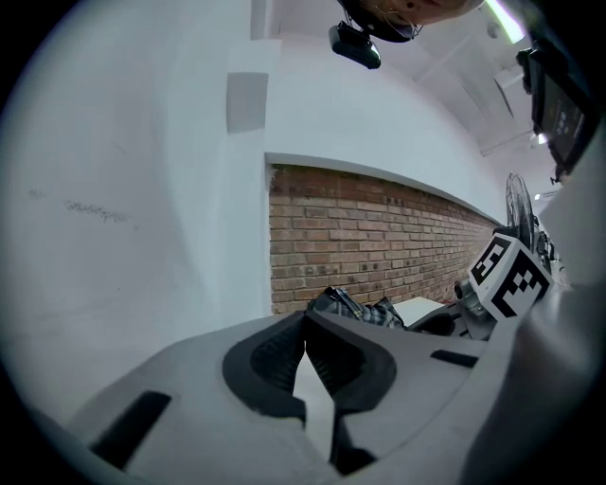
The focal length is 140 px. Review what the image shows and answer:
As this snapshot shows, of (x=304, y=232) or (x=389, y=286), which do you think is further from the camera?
(x=389, y=286)

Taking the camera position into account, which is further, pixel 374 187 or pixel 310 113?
pixel 374 187

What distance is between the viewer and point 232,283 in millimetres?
434

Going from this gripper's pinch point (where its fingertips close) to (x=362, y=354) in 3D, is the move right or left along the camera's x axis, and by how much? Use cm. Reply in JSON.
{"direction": "right", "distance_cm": 1.8}

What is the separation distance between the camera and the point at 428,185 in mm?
734

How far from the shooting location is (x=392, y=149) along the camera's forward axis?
66.8cm

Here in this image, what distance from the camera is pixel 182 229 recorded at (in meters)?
0.25

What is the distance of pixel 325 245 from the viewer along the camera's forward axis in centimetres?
71.7

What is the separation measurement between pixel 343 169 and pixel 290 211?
349 millimetres

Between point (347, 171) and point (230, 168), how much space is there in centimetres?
57.0

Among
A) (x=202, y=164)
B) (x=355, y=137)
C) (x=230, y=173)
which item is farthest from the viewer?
(x=355, y=137)

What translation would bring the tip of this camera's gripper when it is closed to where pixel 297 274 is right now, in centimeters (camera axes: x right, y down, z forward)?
(-3.7, 11.1, 57.1)

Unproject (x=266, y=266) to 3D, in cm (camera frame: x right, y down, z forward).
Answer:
(-16.9, 11.9, 63.3)

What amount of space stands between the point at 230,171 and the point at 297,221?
1.218ft

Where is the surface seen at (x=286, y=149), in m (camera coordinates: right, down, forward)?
(-0.073, -0.387, 0.541)

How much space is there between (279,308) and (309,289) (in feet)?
0.56

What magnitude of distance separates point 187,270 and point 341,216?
69.7 cm

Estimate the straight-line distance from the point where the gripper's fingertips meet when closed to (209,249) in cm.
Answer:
40.8

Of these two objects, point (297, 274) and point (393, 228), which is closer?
point (297, 274)

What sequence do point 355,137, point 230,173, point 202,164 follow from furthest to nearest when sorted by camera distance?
point 355,137 → point 230,173 → point 202,164

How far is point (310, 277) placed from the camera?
692 mm

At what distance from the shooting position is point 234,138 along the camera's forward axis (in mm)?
447

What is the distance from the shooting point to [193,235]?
0.30 meters

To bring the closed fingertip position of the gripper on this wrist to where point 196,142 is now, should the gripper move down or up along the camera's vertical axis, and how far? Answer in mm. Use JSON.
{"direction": "up", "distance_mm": 299}

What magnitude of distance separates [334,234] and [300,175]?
35.7cm

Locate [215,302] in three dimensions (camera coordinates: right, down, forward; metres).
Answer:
(-0.285, 0.201, 0.397)

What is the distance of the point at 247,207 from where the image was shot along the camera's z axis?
45.5cm
